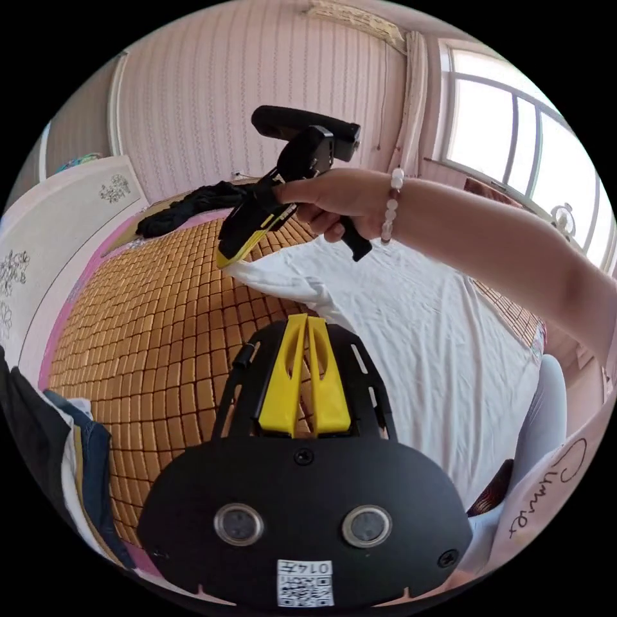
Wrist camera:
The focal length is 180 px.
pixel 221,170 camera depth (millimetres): 1313
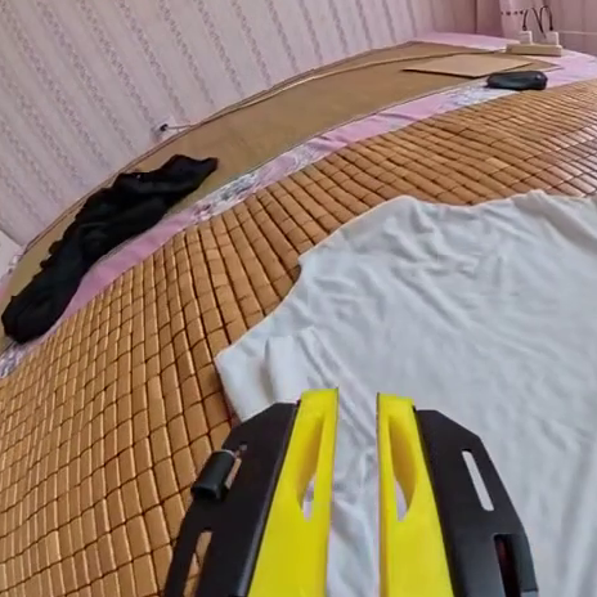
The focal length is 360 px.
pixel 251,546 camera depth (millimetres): 63
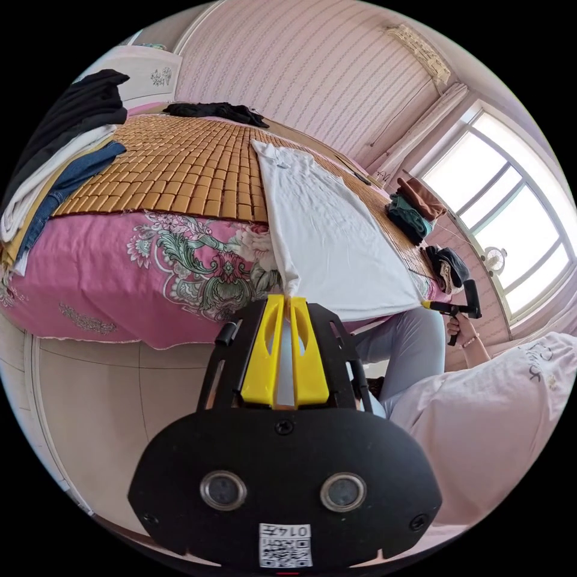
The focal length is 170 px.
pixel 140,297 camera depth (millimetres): 226
